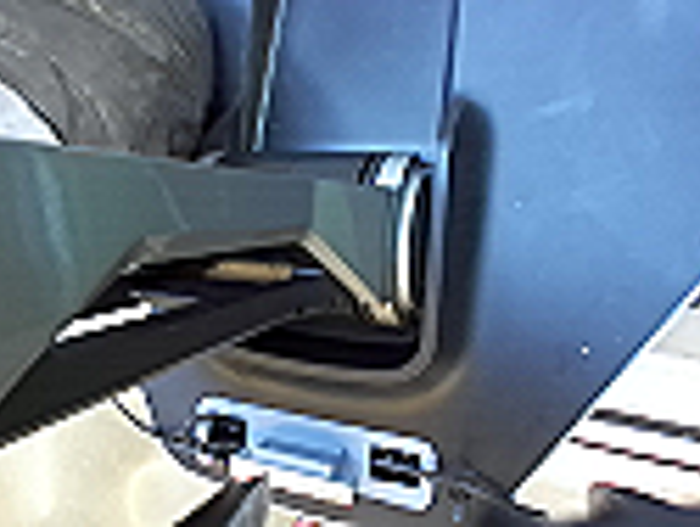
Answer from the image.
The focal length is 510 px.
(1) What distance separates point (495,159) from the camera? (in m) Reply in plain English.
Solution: In camera coordinates, point (495,159) has a depth of 0.363 meters.
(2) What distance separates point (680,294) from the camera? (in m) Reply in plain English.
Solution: In camera coordinates, point (680,294) has a depth of 0.330 meters.
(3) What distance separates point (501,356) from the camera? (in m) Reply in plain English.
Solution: In camera coordinates, point (501,356) has a depth of 0.366 meters.
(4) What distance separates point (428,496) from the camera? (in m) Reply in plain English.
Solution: In camera coordinates, point (428,496) has a depth of 0.386 meters.
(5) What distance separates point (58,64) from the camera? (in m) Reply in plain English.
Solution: In camera coordinates, point (58,64) has a depth of 0.306 meters.
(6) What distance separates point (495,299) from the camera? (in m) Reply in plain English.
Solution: In camera coordinates, point (495,299) has a depth of 0.365 meters.
